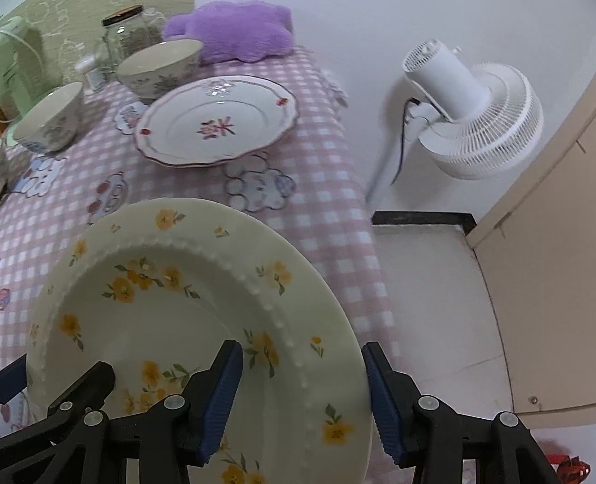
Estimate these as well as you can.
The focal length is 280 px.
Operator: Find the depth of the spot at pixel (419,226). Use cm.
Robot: 115.5 cm
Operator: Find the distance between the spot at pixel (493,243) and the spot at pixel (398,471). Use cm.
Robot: 113.6 cm
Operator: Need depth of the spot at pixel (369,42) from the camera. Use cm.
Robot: 47.5 cm
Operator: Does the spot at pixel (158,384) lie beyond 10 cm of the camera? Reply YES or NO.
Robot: YES
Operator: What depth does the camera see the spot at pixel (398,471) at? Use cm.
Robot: 14.1 cm
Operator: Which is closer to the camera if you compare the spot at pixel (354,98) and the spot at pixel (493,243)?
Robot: the spot at pixel (354,98)
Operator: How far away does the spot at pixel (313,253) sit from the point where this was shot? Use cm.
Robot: 22.5 cm
